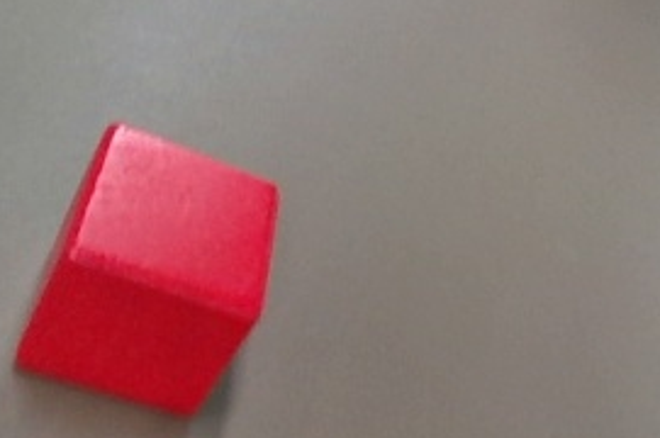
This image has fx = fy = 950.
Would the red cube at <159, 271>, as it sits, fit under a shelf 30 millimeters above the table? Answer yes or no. no
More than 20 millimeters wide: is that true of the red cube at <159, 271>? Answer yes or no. yes
